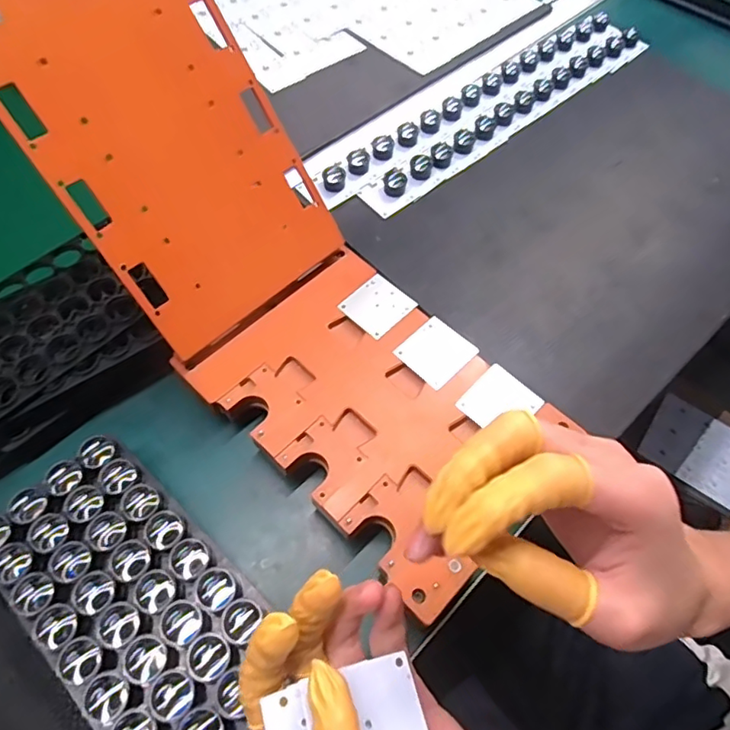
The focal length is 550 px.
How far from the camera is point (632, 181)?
53.0 centimetres

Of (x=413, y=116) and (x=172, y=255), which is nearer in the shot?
(x=172, y=255)

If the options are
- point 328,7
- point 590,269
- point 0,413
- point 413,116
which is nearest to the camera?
point 0,413

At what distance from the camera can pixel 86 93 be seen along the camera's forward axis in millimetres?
332

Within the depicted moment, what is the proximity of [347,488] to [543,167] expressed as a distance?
39.7 cm

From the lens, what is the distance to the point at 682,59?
726 mm

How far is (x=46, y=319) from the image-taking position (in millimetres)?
389

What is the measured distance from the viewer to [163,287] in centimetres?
37.1

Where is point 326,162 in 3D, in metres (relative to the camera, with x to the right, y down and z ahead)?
(-0.039, -0.201, 0.542)

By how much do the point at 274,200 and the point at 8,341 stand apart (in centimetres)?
21.1

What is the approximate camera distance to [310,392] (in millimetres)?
390

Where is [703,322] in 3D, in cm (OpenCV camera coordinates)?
(28.0, -3.5, 45.5)

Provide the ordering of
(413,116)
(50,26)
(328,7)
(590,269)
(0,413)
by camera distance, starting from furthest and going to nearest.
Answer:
(328,7) > (413,116) > (590,269) > (0,413) > (50,26)

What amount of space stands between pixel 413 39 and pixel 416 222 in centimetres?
29.4

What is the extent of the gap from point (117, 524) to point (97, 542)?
0.01 m

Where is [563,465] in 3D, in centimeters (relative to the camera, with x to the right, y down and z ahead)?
(7.1, 3.6, 19.7)

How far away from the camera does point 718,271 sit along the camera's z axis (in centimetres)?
49.3

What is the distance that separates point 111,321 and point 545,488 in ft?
1.08

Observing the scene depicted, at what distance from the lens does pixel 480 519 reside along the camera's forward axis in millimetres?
193

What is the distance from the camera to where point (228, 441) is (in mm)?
405

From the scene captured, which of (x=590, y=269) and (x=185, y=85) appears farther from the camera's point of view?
(x=590, y=269)

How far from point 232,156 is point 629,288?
1.131 ft
